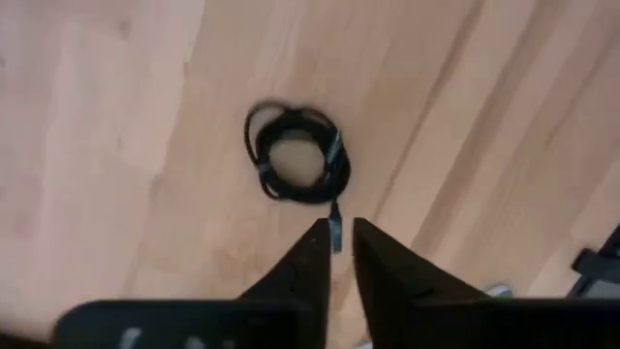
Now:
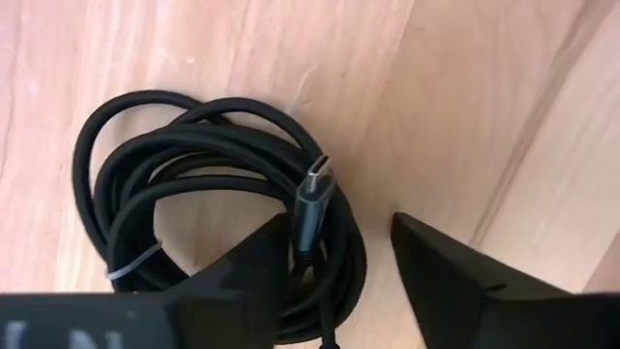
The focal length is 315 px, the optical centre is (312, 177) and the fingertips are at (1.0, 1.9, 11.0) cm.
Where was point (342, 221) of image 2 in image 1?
[343, 154]
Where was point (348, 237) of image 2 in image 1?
[345, 161]
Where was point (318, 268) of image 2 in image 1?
[331, 171]
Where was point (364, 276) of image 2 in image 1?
[349, 176]
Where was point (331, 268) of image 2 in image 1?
[340, 170]
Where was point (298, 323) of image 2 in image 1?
[325, 194]
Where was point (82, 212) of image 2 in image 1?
[247, 151]
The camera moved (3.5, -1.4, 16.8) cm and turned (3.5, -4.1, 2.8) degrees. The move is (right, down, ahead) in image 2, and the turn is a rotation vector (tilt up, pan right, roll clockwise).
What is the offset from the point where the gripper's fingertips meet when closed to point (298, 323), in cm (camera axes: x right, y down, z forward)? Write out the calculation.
In image 1: (325, 194)
Lens distortion: small
Without the rotation = (325, 194) rotated by (-3.5, 4.1, -2.8) degrees = (349, 212)
Shift in y = 212 - 323 = -111 px
Pixels from centre = 212 - 177 = 35 px
Depth = (focal length * move down - pixels from centre * move ahead) / shift = (315 * (-1.4) - 35 * 16.8) / (-111) = (-441 - 588) / (-111) = -1029 / (-111) = 9.3 cm
Right of the camera = (x - centre x) * depth / focal length = (298 - 312) * 9.3 / 315 = -0.4 cm
Down from the camera = (y - centre y) * depth / focal length = (323 - 177) * 9.3 / 315 = 4.3 cm
From the fingertips = (right, down, depth) - fingertips = (-0.4, 4.3, 9.3) - (1.0, 1.9, 11.0) = (-1.4, 2.4, -1.7) cm
If I closed now, would that point be between the fingertips? maybe
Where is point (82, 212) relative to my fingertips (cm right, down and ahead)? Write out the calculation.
In image 1: (247, 151)
Lens distortion: small
Without the rotation = (247, 151) rotated by (-3.5, 4.1, -2.8) degrees = (270, 173)
Shift in x = 270 - 82 = 188 px
Pixels from centre = 270 - 312 = -42 px
Depth = (focal length * move right - pixels from centre * move ahead) / shift = (315 * 3.5 - (-42) * 16.8) / 188 = (1102.5 - (-705.6)) / 188 = 1808.1 / 188 = 9.6 cm
Right of the camera = (x - centre x) * depth / focal length = (82 - 312) * 9.6 / 315 = -7.0 cm
Down from the camera = (y - centre y) * depth / focal length = (212 - 177) * 9.6 / 315 = 1.1 cm
From the fingertips = (right, down, depth) - fingertips = (-7.0, 1.1, 9.6) - (1.0, 1.9, 11.0) = (-8.0, -0.8, -1.4) cm
If I closed now, would that point be between the fingertips? no
